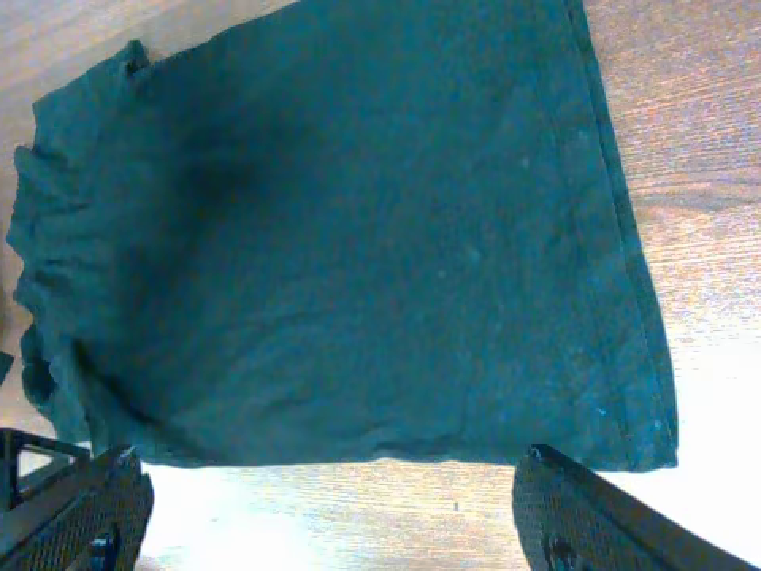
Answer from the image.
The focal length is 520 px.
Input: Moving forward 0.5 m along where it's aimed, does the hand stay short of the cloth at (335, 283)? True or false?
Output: False.
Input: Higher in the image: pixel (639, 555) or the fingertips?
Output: The fingertips.
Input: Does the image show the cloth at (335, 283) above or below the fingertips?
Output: Above.
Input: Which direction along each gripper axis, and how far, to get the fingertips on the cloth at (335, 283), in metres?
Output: Right 0.003 m, down 0.091 m and forward 0.286 m.
